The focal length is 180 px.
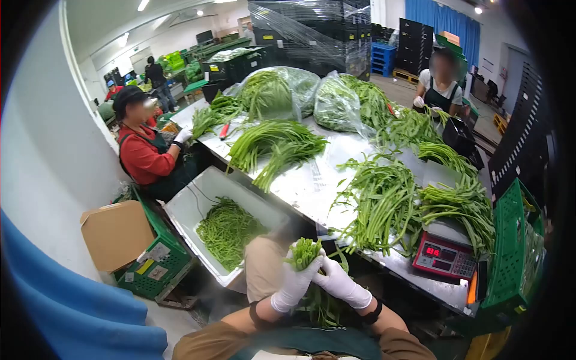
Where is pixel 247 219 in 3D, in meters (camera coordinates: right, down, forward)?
(-0.204, 0.275, 1.193)

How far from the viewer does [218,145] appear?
3.185 feet

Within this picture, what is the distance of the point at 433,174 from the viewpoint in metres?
0.664

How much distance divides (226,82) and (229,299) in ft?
5.174

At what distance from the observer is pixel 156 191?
107.5cm

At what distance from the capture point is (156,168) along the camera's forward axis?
810 mm

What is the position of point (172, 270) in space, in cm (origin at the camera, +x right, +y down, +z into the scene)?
(-58.5, 51.0, 80.3)

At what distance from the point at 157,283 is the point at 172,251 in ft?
0.755

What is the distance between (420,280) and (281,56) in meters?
1.982

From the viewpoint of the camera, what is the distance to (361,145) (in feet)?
2.664

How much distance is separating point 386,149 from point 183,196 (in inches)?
45.83

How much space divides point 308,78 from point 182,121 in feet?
3.395

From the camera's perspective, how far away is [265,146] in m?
0.828

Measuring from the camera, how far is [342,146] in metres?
0.792

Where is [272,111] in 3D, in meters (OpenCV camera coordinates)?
(-0.032, -0.387, 1.031)

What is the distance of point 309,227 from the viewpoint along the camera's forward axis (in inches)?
30.99

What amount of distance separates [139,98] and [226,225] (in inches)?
38.38

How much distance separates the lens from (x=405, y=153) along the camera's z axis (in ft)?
2.454
